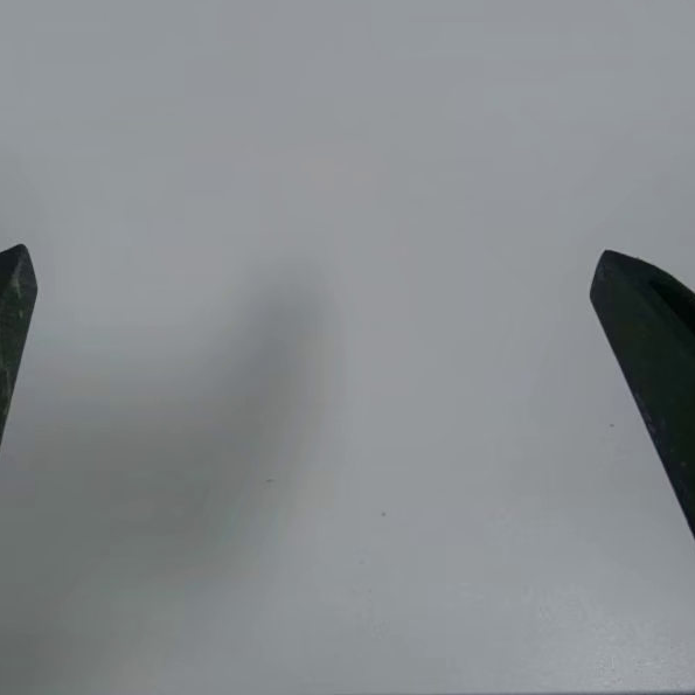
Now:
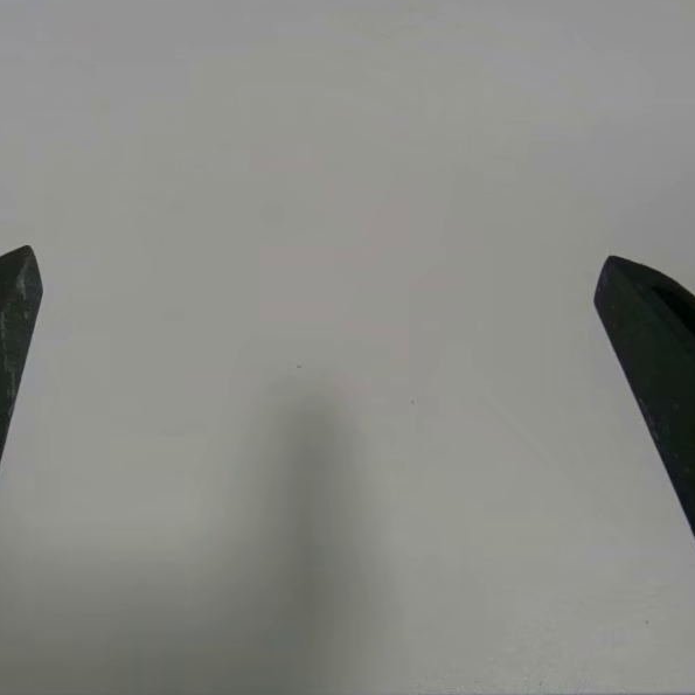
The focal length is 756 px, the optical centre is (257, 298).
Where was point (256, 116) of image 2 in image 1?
[223, 157]
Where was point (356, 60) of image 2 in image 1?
[336, 61]
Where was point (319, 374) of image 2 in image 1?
[300, 495]
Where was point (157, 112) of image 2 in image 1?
[112, 159]
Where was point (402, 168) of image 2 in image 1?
[387, 224]
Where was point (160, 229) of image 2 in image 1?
[129, 323]
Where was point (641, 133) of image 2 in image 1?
[663, 153]
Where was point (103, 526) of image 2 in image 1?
[105, 667]
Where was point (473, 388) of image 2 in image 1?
[454, 503]
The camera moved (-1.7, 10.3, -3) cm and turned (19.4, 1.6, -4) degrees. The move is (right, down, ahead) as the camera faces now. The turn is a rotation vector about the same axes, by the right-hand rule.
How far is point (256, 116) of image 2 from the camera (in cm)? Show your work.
Same point in image 1: (223, 157)
Lens distortion: small
Corrected for the turn = (223, 157) rotated by (-19.4, -1.6, 4) degrees = (203, 413)
Parallax in y = 413 - 116 = 297 px
Pixels from centre = 413 - 298 = 115 px
Depth = (focal length · move down - pixels from centre · move ahead) / parallax = (756 · 10.3 - 115 · (-3)) / 297 = (7786.8 - (-345)) / 297 = 8131.8 / 297 = 27.4 cm
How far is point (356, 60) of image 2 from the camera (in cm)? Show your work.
Same point in image 1: (336, 61)
Lens distortion: small
Corrected for the turn = (336, 61) rotated by (-19.4, -1.6, 4) degrees = (318, 329)
Parallax in y = 329 - 60 = 269 px
Pixels from centre = 329 - 298 = 31 px
Depth = (focal length · move down - pixels from centre · move ahead) / parallax = (756 · 10.3 - 31 · (-3)) / 269 = (7786.8 - (-93)) / 269 = 7879.8 / 269 = 29.3 cm
